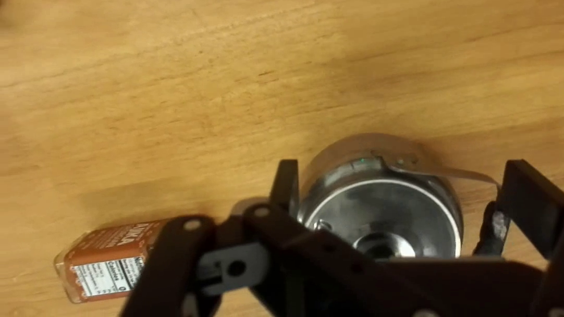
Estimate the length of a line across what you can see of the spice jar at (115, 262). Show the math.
Physical size ≈ 5.6 cm
Edge pixels: (110, 225), (121, 297)
Size in the image = √((121 − 110)² + (297 − 225)²) = 73 px
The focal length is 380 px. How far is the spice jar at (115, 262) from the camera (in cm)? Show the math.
Distance = focal length × physical size ÷ size in the image = 380 × 5.6 ÷ 73 = 29.2 cm
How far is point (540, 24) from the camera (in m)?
0.259
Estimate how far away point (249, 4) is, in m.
0.259
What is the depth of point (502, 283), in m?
0.088
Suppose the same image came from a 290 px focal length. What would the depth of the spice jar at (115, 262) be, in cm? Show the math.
Distance = focal length × physical size ÷ size in the image = 290 × 5.6 ÷ 73 = 22.2 cm
